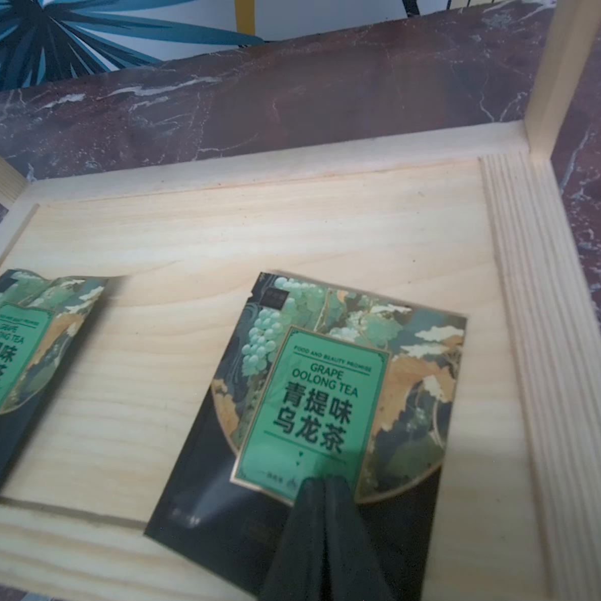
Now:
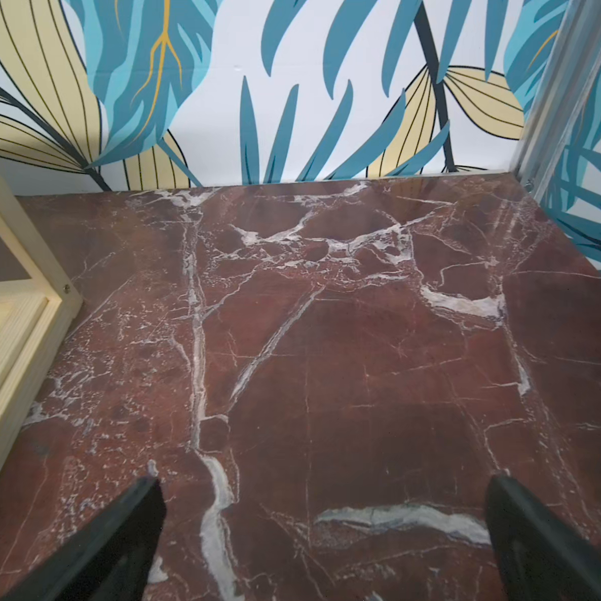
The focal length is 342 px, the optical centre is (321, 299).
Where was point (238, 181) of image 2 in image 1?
out of view
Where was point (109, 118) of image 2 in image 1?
out of view
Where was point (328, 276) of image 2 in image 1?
out of view
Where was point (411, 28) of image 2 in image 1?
out of view
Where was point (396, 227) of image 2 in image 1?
out of view
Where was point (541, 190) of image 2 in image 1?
out of view
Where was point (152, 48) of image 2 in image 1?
out of view
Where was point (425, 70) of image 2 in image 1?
out of view
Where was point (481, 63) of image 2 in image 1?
out of view
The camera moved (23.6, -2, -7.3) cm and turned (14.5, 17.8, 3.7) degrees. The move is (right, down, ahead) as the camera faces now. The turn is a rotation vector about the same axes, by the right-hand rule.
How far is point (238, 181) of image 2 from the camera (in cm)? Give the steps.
In image 1: out of view, so can't triangulate
Estimated depth: about 43.5 cm
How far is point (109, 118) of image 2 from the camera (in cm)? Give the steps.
In image 1: out of view, so can't triangulate
Estimated depth: about 37.5 cm
